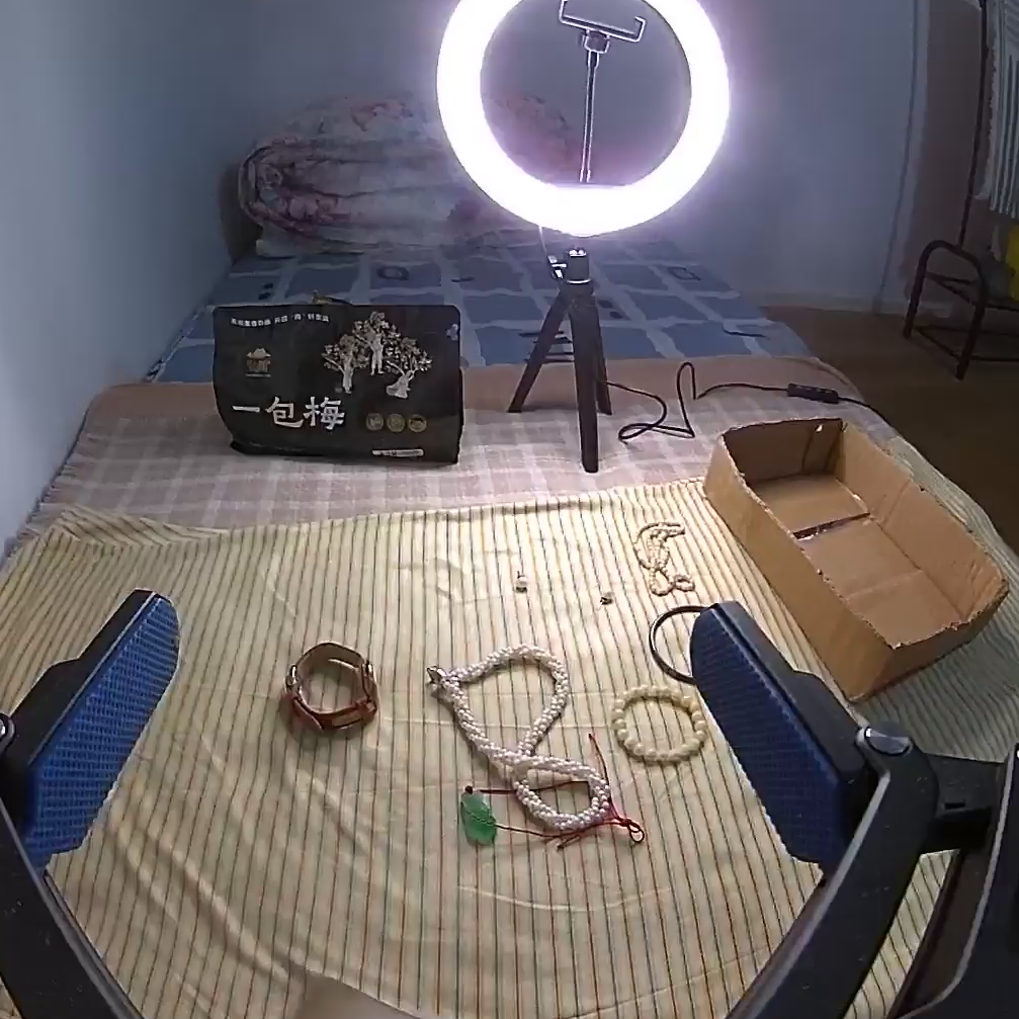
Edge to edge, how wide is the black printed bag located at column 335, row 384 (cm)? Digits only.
14.7

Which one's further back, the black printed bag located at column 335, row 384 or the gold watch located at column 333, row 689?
black printed bag

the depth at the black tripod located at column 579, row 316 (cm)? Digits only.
56.5

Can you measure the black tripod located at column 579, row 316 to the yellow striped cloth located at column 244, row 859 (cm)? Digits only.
51.0

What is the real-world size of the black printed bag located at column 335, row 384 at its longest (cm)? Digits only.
24.2

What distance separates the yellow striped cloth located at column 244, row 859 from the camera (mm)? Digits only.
267

